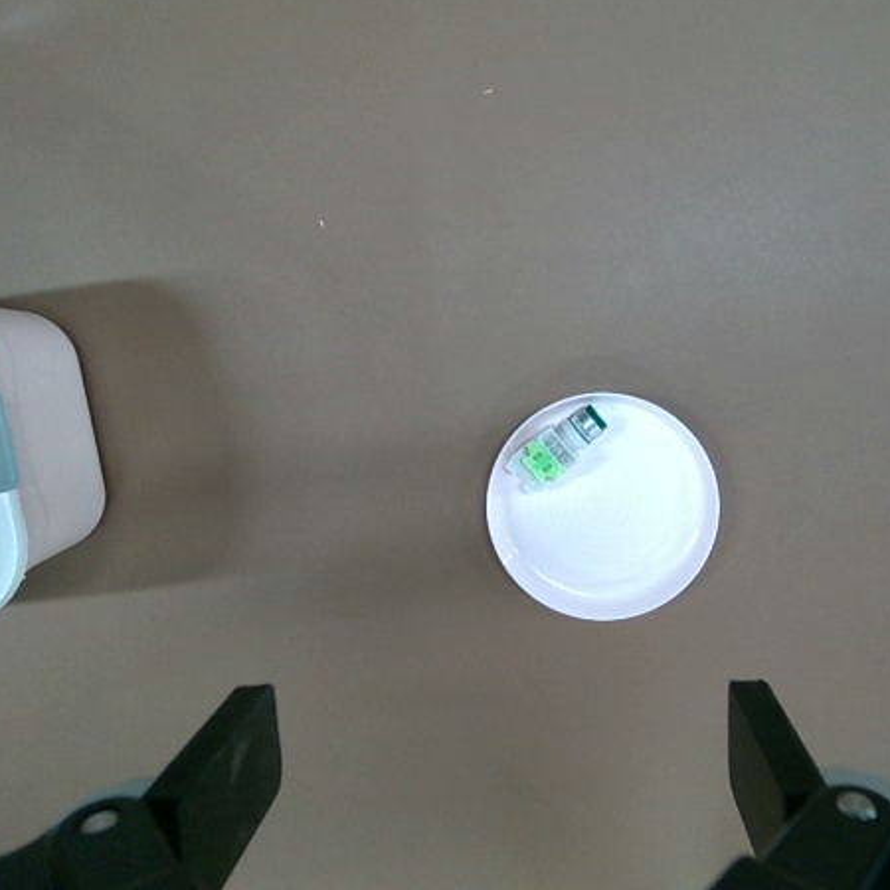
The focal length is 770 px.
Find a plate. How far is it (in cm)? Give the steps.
Pixel: (604, 544)
Endpoints: (522, 425), (682, 586)
Size in pixels = √((682 − 522)² + (586 − 425)²) = 227 px
Real size ≈ 18.3 cm
Distance = focal length × real size / size in pixels = 770 × 18.3 / 227 = 62.1 cm
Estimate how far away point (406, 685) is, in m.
0.65
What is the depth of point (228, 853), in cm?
12.7
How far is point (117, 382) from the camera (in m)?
0.64
